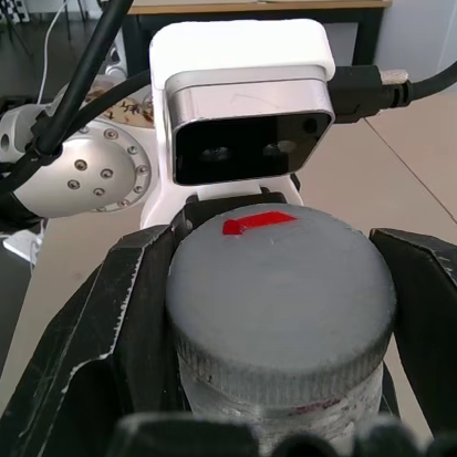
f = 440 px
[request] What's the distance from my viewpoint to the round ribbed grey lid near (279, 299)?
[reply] 8.3 cm
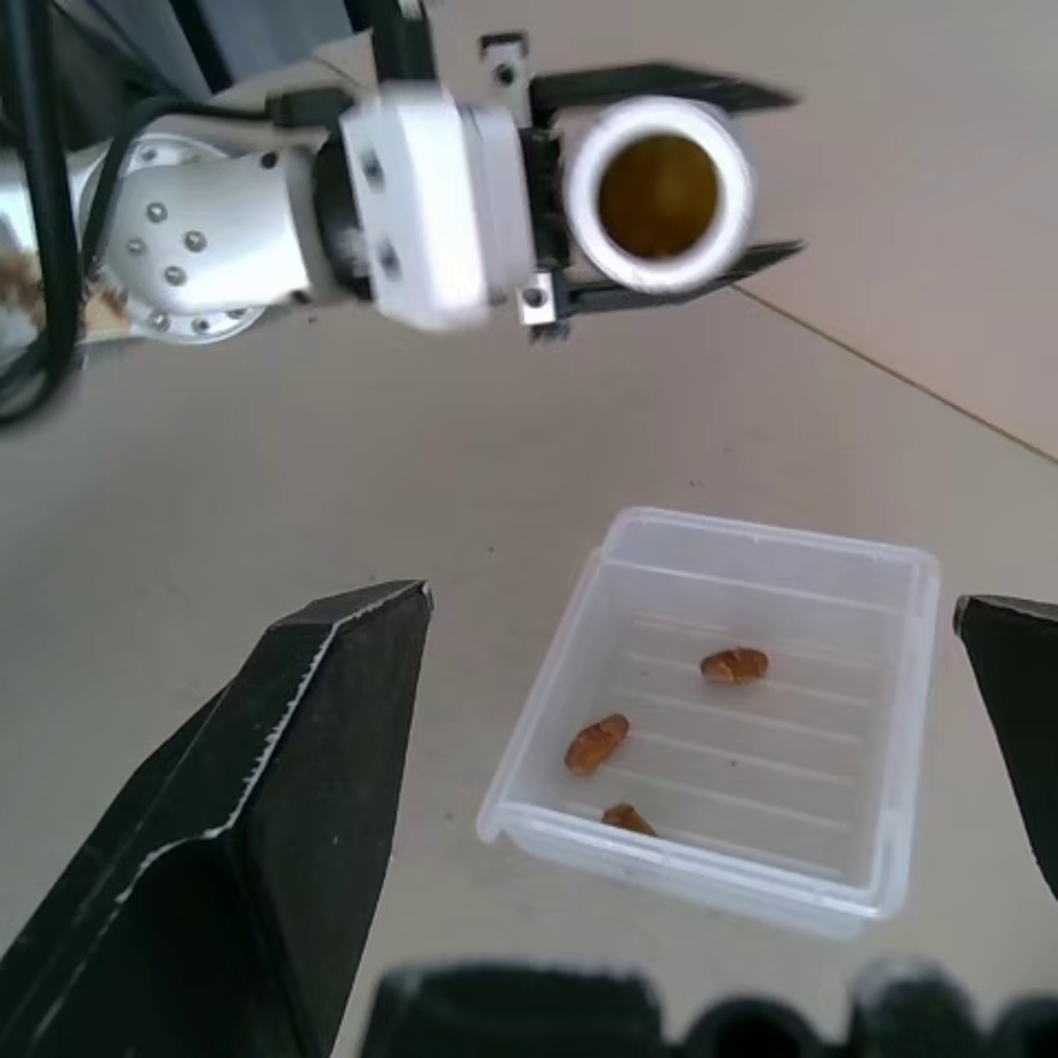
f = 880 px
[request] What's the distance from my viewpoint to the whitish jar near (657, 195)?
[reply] 21.3 cm
